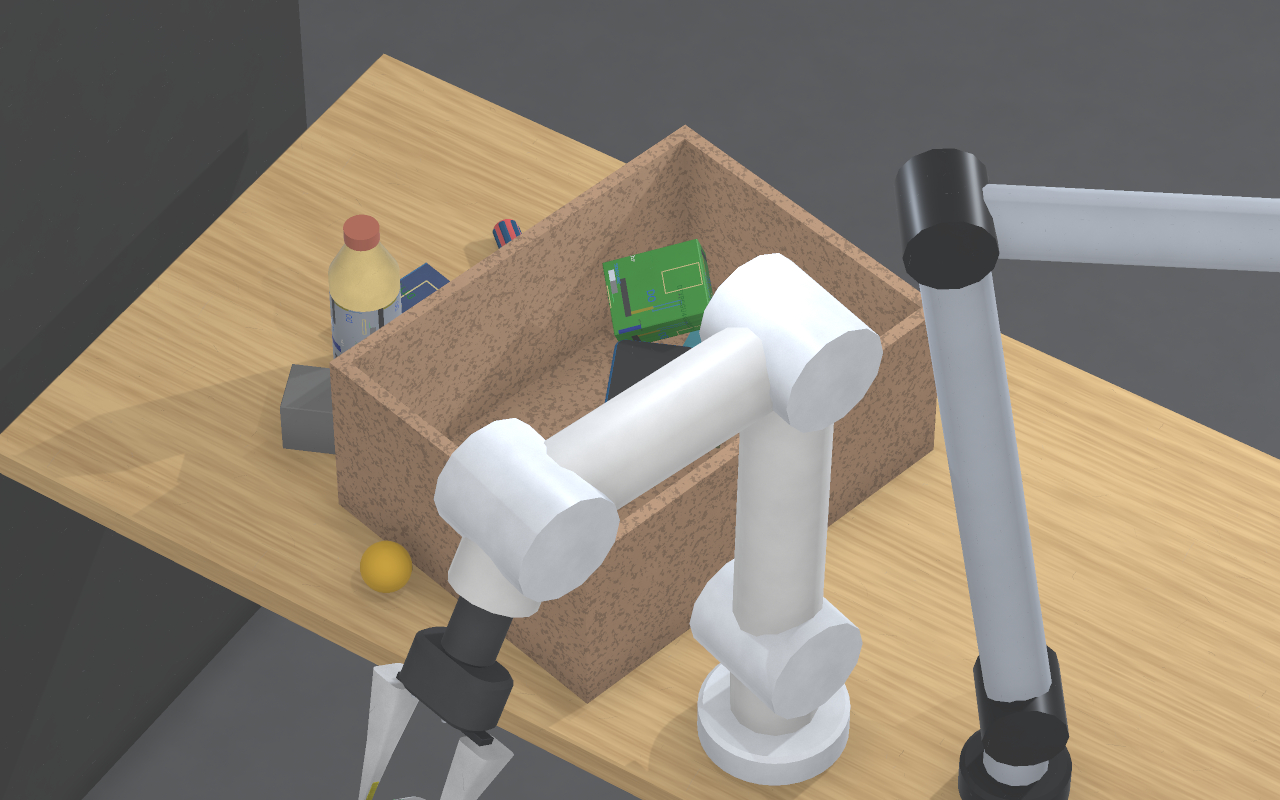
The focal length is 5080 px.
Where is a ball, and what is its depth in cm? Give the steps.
Position in the image: (386, 566)
Endpoints: (360, 567), (411, 567)
Size in the image = 411 − 360 = 51 px
True size ≈ 4.1 cm
Distance = focal length × true size / size in the image = 5080 × 4.1 / 51 = 408.4 cm
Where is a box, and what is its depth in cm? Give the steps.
Position in the image: (658, 292)
Endpoints: (610, 306), (710, 281)
Size in the image = √((710 − 610)² + (306 − 281)²) = 103 px
True size ≈ 8.6 cm
Distance = focal length × true size / size in the image = 5080 × 8.6 / 103 = 424.2 cm
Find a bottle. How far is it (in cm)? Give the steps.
Position in the image: (362, 285)
Endpoints: (329, 287), (399, 283)
Size in the image = √((399 − 329)² + (287 − 283)²) = 70 px
True size ≈ 5.8 cm
Distance = focal length × true size / size in the image = 5080 × 5.8 / 70 = 420.9 cm
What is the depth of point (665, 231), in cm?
433.0
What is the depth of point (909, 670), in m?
4.092
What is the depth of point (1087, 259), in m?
3.552
